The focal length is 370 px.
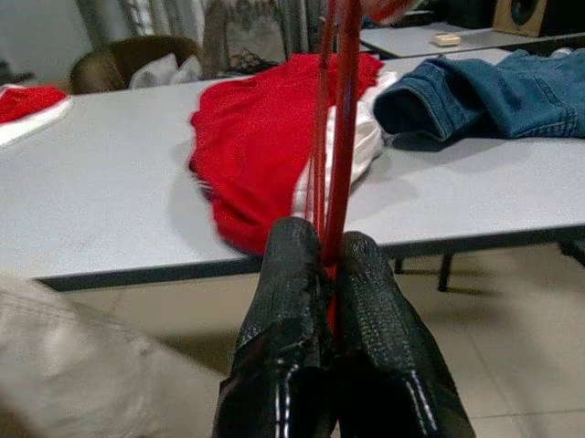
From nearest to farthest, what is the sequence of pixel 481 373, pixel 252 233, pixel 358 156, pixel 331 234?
pixel 331 234 → pixel 252 233 → pixel 358 156 → pixel 481 373

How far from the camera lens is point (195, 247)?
11.61 inches

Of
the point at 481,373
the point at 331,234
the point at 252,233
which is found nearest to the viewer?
the point at 331,234

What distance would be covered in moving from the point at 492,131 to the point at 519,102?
0.128 feet

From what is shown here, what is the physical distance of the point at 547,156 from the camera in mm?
357

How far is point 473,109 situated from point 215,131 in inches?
10.44

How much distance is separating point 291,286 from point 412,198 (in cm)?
27.4

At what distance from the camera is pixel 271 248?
3.13 inches

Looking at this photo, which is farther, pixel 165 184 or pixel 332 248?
pixel 165 184

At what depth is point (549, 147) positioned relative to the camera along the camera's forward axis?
37.2cm

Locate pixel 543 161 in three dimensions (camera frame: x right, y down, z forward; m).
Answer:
(0.244, -0.053, 0.348)

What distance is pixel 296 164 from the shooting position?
30.5 centimetres

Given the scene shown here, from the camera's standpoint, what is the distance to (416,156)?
38.0 cm

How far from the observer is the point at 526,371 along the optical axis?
2.960 feet

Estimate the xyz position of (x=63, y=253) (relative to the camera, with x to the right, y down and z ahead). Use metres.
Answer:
(-0.190, 0.031, 0.314)

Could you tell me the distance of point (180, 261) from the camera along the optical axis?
11.12 inches

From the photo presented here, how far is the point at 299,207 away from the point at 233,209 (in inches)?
1.98

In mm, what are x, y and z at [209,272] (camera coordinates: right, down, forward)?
(-59, 42, 278)

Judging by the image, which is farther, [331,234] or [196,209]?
[196,209]

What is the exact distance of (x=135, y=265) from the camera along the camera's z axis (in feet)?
0.94

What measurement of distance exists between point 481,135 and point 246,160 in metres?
0.27

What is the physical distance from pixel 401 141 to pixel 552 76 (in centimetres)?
20.4

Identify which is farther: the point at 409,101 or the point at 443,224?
the point at 409,101
